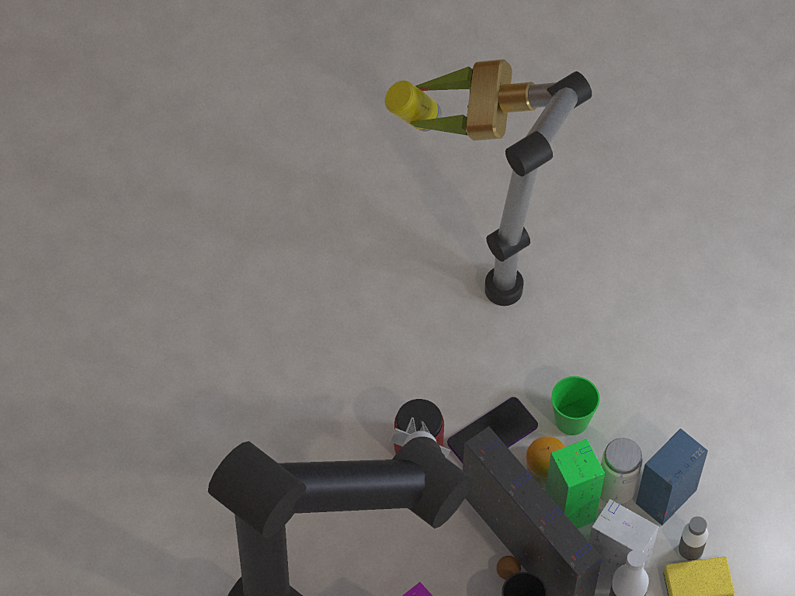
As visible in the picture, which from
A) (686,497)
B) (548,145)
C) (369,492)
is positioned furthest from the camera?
(686,497)

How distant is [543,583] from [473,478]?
8.72 inches

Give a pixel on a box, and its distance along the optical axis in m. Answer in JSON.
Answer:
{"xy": [621, 536], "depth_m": 3.889}

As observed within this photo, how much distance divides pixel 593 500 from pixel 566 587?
0.580ft

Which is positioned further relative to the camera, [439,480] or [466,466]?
[466,466]

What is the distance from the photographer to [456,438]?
13.592ft

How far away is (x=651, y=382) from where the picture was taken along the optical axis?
421.0 centimetres

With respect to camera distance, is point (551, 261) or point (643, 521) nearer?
point (643, 521)

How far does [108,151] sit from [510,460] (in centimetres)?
108.4

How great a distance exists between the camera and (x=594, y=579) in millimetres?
3884

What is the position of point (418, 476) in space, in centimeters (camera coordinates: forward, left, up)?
(362.3, -3.4, -28.0)

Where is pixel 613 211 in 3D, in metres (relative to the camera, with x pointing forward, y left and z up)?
(4.390, -0.412, 0.165)

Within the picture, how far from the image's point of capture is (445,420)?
13.682 ft

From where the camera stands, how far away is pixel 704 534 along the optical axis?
3.954 m

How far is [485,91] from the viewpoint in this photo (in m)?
4.089

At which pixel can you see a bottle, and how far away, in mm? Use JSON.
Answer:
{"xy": [630, 576], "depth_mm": 3823}

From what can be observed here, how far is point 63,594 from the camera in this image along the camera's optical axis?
4.001 metres

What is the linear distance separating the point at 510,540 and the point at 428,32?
1.125 meters

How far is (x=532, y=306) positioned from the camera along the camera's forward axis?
4286mm
